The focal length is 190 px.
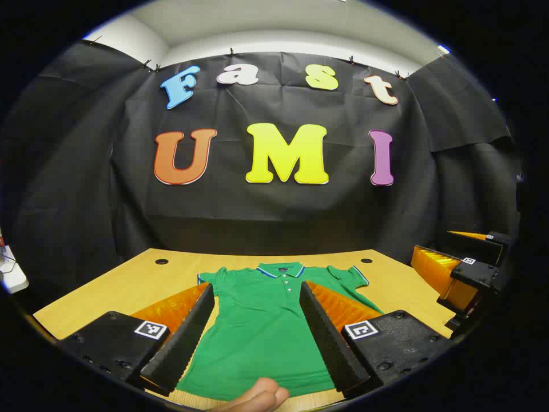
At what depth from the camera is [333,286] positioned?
1.496ft

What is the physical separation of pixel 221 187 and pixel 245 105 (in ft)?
1.568

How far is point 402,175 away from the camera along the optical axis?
0.724 m

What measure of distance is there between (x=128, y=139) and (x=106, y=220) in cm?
46.3

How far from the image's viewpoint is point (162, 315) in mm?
74

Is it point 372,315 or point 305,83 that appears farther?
point 305,83

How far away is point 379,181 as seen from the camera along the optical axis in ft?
2.388

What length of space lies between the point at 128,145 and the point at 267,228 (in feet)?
2.706

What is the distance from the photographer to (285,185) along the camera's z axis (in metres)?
0.740

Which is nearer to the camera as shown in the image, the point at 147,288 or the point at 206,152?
the point at 147,288

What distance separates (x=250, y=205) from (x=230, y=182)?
136 mm

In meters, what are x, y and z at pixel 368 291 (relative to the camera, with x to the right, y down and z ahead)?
(0.271, 0.271, 0.418)

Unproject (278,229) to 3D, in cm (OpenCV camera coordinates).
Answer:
(1.8, 10.9, 73.4)

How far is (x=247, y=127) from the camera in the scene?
746 millimetres

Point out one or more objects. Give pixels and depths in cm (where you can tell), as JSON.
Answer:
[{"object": "green shirt", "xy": [258, 332], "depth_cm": 27.5}, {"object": "black cloth wall", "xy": [275, 211], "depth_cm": 73.0}, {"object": "wooden tabletop", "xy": [115, 289]}]

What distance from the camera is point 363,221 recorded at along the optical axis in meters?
0.754

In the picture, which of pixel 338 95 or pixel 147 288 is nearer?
pixel 147 288

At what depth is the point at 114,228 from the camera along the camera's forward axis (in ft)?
2.066
